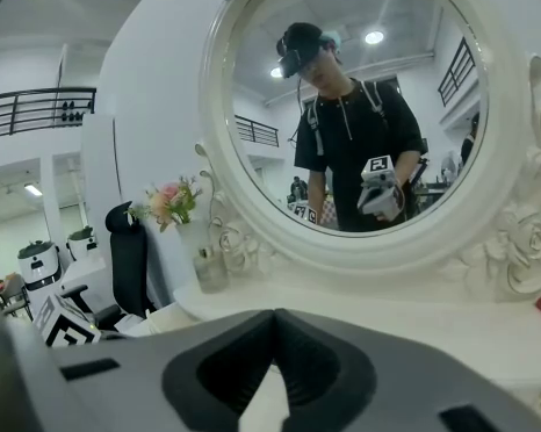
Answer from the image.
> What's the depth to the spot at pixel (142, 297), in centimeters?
The depth is 74.8 cm.
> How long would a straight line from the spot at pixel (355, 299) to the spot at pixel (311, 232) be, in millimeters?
It's about 128 mm.
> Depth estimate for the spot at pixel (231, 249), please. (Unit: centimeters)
Approximately 36.4 cm.
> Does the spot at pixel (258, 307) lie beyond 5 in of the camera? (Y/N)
Y
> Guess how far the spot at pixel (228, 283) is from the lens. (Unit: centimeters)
It's about 36.1 cm away.
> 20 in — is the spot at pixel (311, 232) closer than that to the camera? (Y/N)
Y
